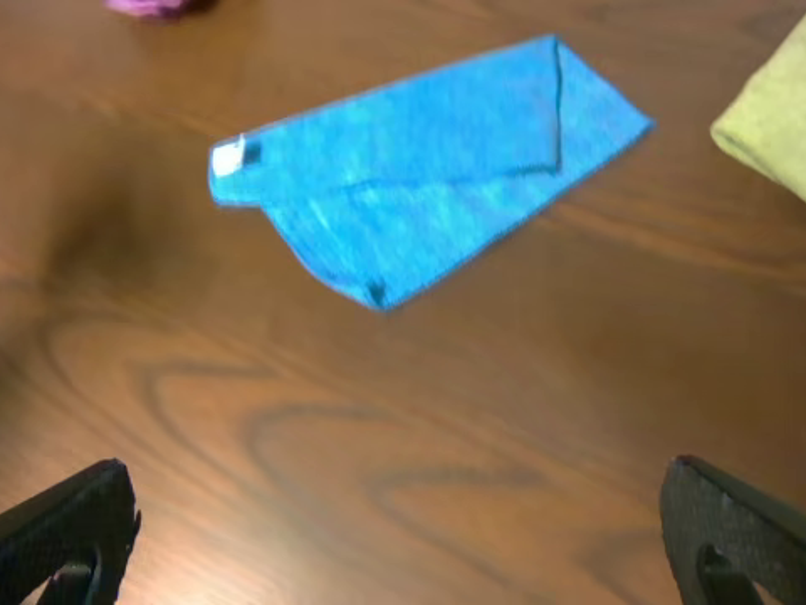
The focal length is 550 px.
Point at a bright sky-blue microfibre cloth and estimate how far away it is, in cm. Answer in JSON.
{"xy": [392, 178], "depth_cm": 44.9}
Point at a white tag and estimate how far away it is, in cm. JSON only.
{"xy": [229, 153], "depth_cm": 47.0}
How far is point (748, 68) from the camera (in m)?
0.454
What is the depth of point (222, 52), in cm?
56.1
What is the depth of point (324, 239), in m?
0.437
